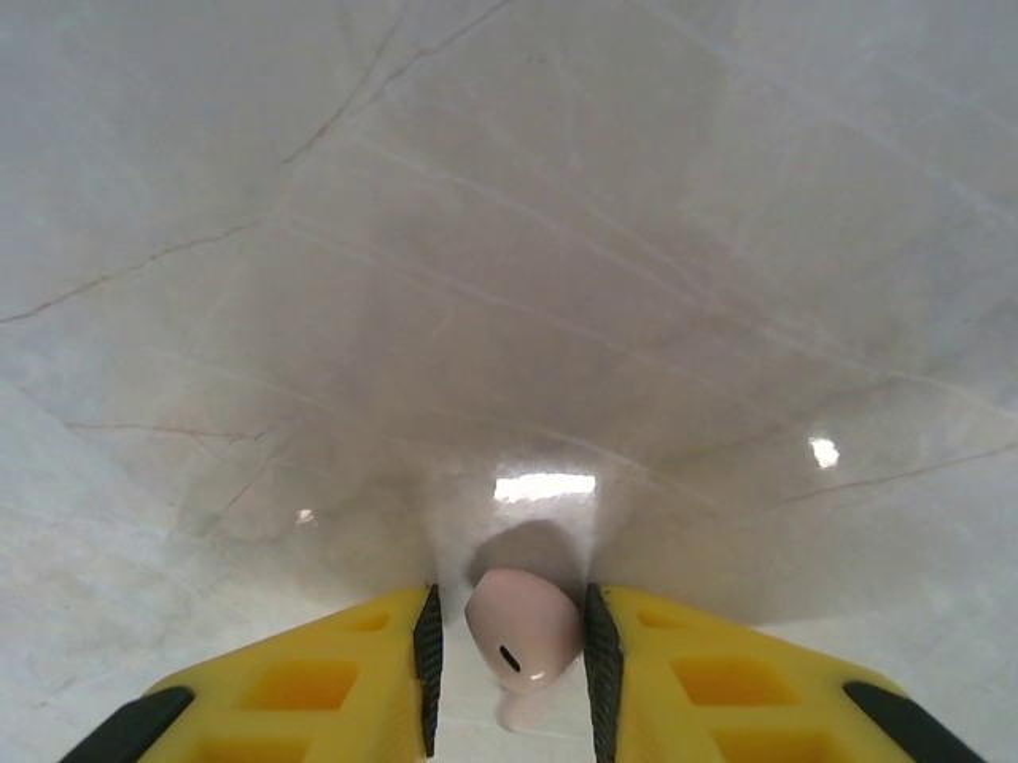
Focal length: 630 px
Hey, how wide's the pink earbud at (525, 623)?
1.5 centimetres
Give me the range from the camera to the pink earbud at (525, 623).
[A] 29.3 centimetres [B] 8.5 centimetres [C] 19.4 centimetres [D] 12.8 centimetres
[B] 8.5 centimetres
